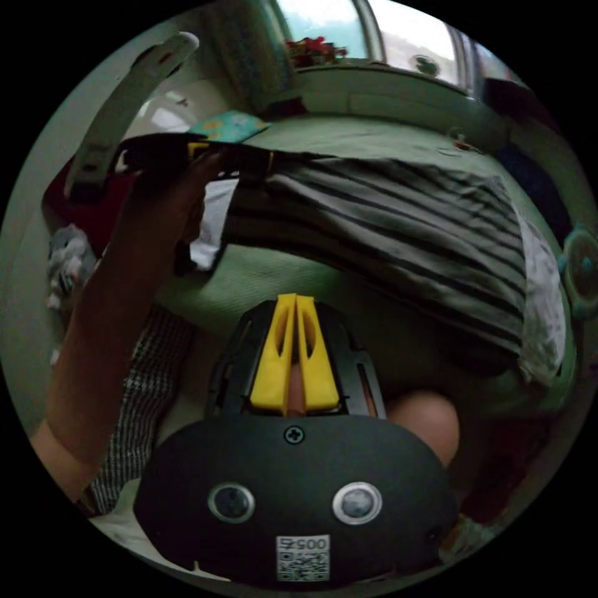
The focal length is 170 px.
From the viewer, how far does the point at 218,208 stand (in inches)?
15.44
